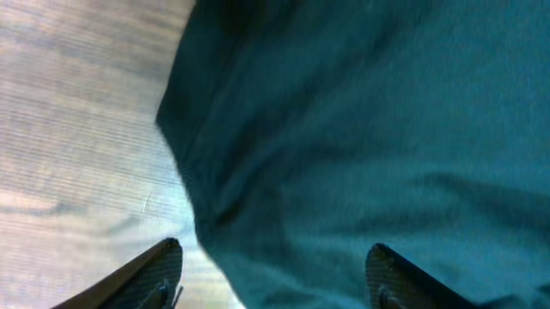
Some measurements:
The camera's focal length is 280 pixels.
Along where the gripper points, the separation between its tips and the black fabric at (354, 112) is 5 cm.
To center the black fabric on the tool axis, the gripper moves 4 cm right and 3 cm up.
